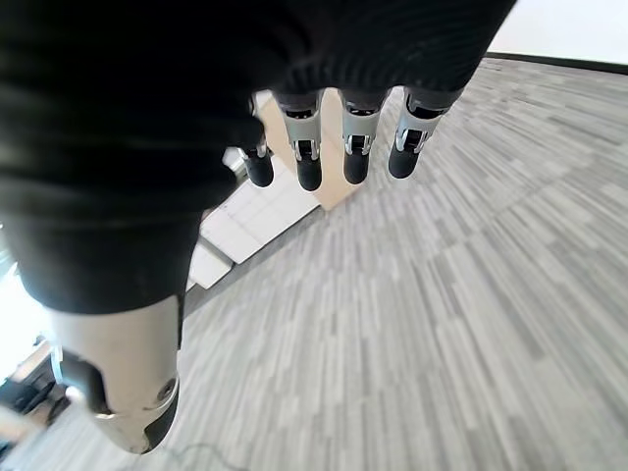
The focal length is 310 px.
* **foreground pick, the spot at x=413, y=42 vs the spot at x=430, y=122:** the spot at x=413, y=42
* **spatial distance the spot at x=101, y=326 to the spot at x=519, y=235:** 1.157 m
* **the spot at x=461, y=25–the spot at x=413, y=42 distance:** 0.017 m
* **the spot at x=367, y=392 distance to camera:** 0.961 m
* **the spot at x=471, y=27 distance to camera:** 0.115 m
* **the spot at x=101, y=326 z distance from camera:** 0.104 m
